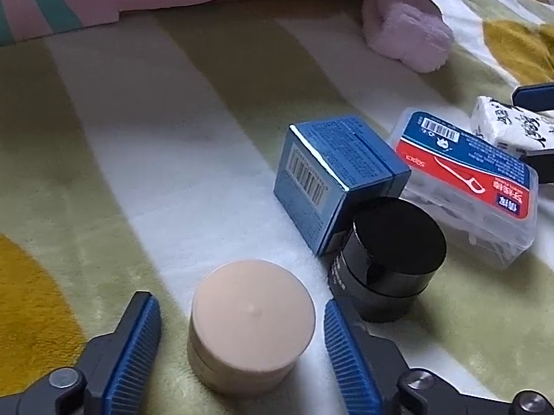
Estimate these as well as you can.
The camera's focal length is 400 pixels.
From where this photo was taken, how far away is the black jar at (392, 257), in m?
0.118

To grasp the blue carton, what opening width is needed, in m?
0.047

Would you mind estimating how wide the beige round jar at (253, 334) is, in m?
0.031

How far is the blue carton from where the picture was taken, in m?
0.130

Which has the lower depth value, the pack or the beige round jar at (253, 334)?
beige round jar

